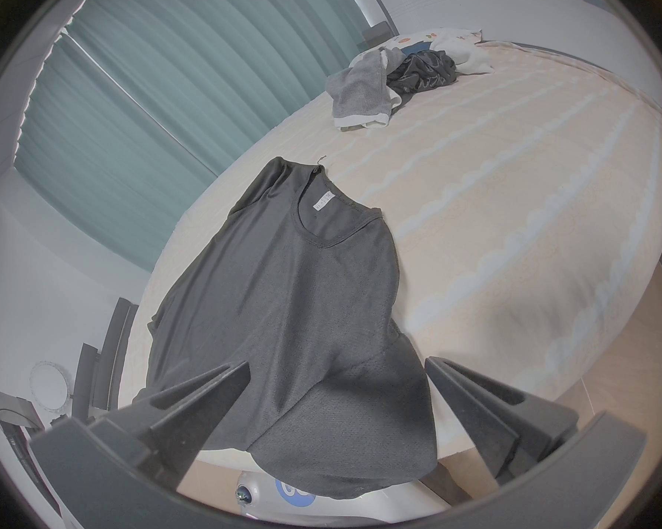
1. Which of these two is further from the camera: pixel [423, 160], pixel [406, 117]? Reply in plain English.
I'd go with pixel [406, 117].
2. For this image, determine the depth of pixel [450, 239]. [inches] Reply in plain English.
It's 5.5 inches away.
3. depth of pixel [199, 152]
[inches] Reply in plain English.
About 47.8 inches from the camera.
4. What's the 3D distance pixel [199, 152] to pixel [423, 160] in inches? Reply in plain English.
I'd say 67.6 inches.
